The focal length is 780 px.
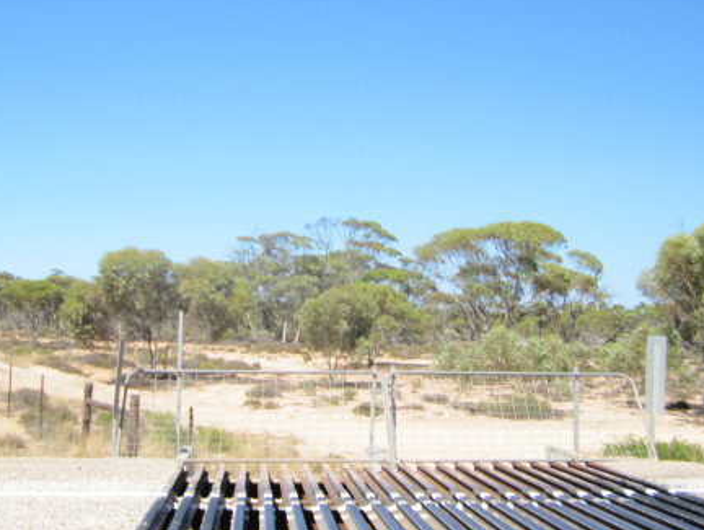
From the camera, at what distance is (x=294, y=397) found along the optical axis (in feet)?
78.0

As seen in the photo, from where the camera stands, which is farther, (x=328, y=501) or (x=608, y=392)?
(x=608, y=392)

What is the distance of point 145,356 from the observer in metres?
30.0

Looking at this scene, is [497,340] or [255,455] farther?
[497,340]

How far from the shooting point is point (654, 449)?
29.5 ft

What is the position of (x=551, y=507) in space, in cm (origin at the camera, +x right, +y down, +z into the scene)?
(151, 184, 597)

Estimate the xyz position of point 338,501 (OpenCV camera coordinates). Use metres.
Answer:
(-0.10, 1.77, 5.89)

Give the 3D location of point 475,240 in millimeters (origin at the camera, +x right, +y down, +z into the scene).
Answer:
(6033, -1198, 38302)

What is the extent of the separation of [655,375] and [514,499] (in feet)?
10.3

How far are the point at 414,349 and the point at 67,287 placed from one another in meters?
31.4

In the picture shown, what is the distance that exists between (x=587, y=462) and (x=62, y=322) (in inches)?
1099

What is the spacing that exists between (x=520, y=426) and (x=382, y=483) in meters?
10.0

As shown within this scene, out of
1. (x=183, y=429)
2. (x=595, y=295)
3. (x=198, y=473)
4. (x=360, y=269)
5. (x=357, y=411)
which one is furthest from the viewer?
(x=360, y=269)

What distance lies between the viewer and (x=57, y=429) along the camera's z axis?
15.8 metres

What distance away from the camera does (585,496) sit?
21.1ft

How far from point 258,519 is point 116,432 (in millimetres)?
3331

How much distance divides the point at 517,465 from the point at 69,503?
4229 millimetres

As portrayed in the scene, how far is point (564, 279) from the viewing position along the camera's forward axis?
1446 inches

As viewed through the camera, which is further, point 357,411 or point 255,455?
point 357,411

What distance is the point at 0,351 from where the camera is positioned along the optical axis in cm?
3677

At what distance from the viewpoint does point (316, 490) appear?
6.17 meters

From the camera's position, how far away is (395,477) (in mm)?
7120

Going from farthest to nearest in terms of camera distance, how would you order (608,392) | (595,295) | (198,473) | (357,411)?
(595,295) → (608,392) → (357,411) → (198,473)
